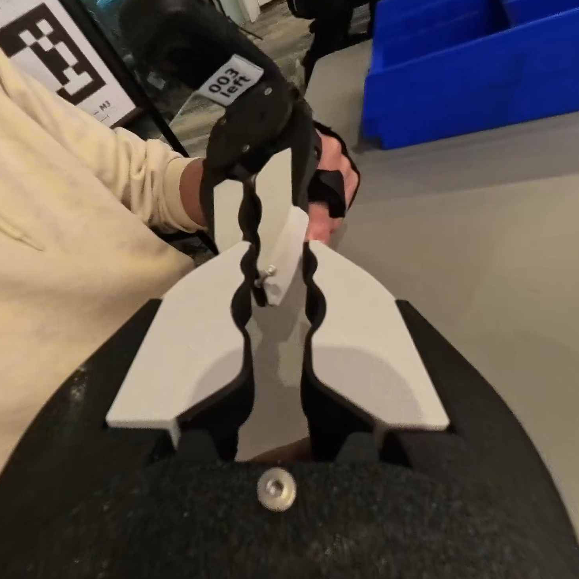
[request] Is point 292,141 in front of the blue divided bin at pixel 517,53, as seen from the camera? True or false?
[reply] true
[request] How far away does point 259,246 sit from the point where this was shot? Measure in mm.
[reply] ~191 mm
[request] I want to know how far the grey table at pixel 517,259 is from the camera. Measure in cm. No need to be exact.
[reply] ~26 cm
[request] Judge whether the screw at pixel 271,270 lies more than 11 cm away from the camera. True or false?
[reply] true
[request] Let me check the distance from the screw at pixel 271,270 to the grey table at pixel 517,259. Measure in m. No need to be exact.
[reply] ~0.22 m
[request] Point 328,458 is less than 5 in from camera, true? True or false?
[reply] false
